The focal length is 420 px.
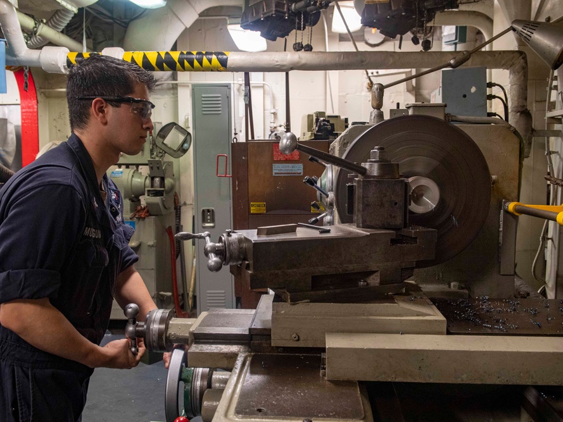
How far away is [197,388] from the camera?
897 mm

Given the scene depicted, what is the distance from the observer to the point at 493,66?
2.54 metres

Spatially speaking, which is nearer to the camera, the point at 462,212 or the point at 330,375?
the point at 330,375

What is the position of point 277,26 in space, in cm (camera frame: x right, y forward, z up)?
(-2, 274, 120)

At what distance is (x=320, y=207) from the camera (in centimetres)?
154

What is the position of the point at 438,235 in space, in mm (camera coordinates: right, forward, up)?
(412, 1107, -65)

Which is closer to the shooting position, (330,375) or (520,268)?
(330,375)

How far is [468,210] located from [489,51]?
6.05 ft

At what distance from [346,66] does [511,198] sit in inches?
68.8

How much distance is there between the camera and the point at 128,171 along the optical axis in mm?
3437

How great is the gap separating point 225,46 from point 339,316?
12.5 feet

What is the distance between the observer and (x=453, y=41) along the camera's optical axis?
358 cm

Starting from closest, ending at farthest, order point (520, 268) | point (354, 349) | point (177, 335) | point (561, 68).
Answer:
point (354, 349) < point (177, 335) < point (561, 68) < point (520, 268)

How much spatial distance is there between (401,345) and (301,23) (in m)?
2.35

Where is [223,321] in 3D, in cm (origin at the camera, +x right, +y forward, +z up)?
(-14, 99, -26)

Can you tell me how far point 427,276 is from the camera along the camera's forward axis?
1.37m

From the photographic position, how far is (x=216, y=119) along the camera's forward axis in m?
3.02

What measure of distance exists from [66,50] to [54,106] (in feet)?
5.02

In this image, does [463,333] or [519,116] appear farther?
[519,116]

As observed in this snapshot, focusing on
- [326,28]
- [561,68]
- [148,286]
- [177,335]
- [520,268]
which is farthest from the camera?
[326,28]

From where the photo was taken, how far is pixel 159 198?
333 centimetres

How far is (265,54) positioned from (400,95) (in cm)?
177

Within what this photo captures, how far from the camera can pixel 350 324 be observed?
870 millimetres
